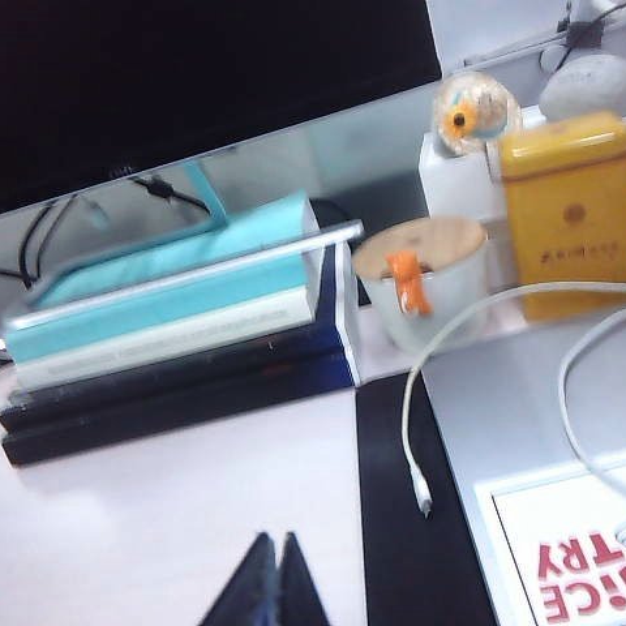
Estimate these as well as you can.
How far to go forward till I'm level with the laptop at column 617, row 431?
Approximately 17.5 centimetres

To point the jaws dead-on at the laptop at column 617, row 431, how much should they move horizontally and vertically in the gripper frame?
15.2 centimetres right / 13.5 centimetres down

